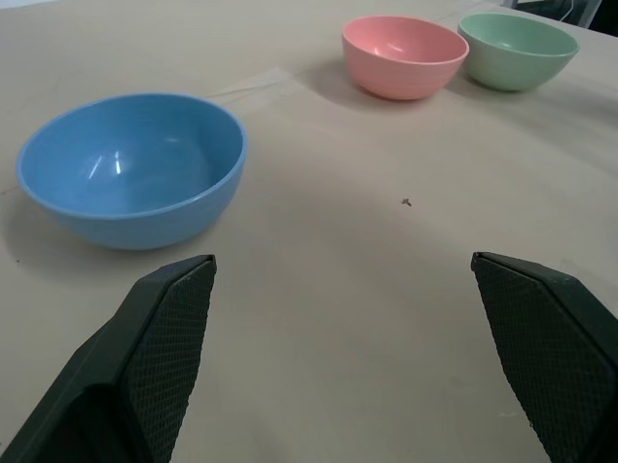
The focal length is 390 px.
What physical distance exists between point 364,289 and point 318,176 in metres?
0.11

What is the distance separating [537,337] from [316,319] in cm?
15.3

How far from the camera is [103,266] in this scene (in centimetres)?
23.5

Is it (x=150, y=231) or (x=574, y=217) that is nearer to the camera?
(x=150, y=231)

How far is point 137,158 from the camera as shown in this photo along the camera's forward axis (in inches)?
11.41

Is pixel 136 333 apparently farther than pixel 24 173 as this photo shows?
No

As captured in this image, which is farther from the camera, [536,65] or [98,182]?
[536,65]

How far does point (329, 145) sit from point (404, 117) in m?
0.10

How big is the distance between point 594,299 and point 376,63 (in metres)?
0.34

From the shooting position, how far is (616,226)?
29.5cm

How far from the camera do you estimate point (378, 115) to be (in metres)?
0.38

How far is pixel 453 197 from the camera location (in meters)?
0.30

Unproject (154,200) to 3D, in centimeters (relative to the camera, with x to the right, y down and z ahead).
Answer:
(-10.9, -2.2, 26.9)

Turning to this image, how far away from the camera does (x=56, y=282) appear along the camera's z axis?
224 mm

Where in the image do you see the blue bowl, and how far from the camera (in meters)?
(133, 164), 0.288 meters

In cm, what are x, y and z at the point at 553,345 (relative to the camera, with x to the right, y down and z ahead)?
(4.5, 2.1, 7.0)

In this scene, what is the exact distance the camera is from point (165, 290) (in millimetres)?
75

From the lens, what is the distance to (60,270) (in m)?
0.23
